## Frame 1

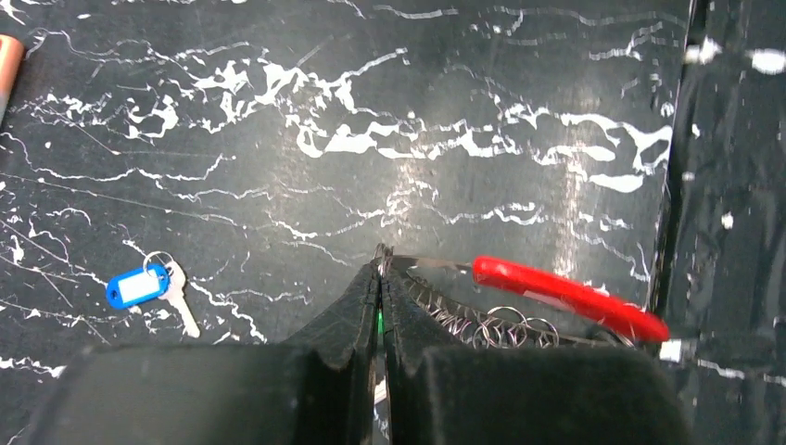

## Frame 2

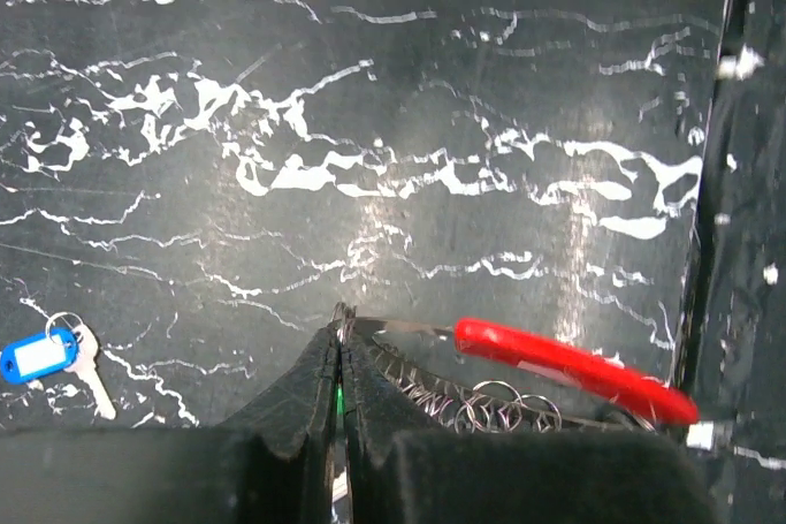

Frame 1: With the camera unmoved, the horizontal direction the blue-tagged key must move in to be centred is right.
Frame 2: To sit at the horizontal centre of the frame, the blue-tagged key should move right.
